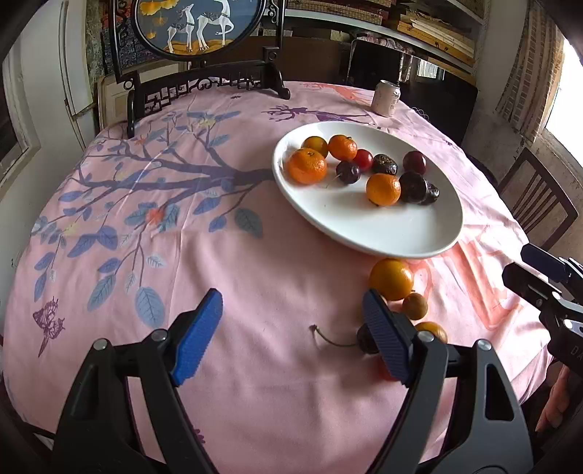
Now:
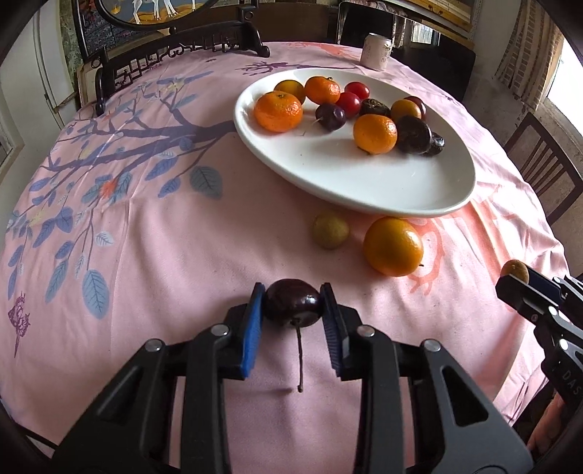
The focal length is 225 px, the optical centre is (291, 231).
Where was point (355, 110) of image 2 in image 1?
[368, 165]
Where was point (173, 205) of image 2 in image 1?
[223, 240]
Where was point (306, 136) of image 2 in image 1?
[329, 189]
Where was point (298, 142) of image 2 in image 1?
[322, 193]
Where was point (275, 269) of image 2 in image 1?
[307, 295]
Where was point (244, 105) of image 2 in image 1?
[280, 159]
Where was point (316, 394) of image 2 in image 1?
[337, 385]
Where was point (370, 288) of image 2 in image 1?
hidden
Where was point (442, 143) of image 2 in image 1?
[436, 194]
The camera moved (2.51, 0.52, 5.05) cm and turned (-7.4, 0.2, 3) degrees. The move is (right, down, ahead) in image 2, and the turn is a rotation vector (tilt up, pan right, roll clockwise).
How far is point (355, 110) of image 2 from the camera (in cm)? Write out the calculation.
Match in image 1: (368, 165)
Lens distortion: too large to triangulate
Depth by eye ≈ 21.2 cm
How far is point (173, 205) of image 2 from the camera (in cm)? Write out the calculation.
Match in image 1: (223, 240)
Lens distortion: too large to triangulate
Depth by eye ≈ 15.6 cm
